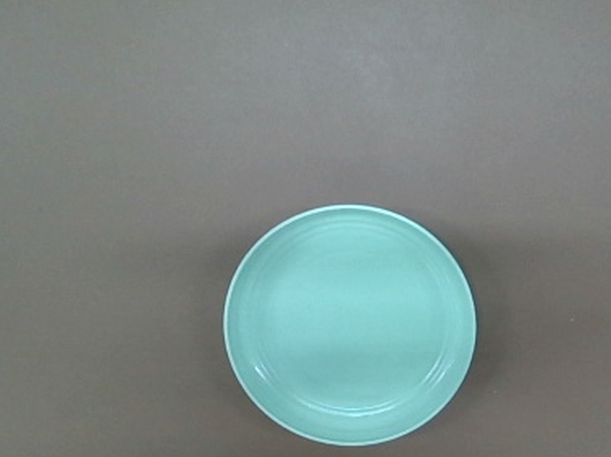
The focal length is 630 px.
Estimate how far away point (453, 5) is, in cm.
45.8
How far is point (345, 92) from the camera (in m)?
0.472
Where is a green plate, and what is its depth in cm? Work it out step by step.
Pixel: (351, 314)
Edge pixels: (225, 325), (474, 325)
Size in pixels = 474 - 225 = 249 px
True size ≈ 19.4 cm
Distance = focal length · true size / size in pixels = 630 · 19.4 / 249 = 49.1 cm
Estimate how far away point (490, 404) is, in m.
0.533
